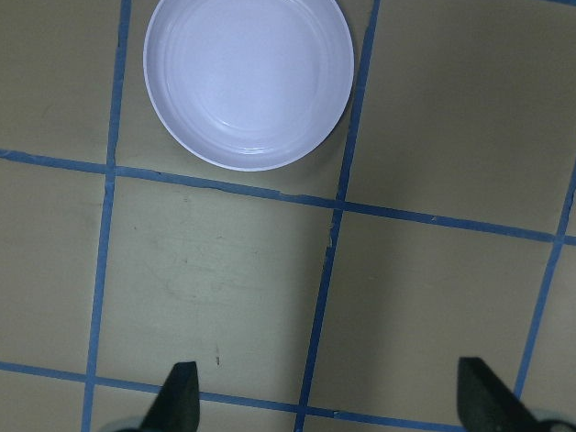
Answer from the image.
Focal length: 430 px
distance from camera to pixel (359, 109) (metres)? Answer: Roughly 0.439 m.
How far away does pixel (428, 9) sit from the point where this was shot (metres)? Answer: Roughly 0.424 m.
Quick one: depth of pixel (229, 157) (metres)? Answer: Roughly 0.433 m.
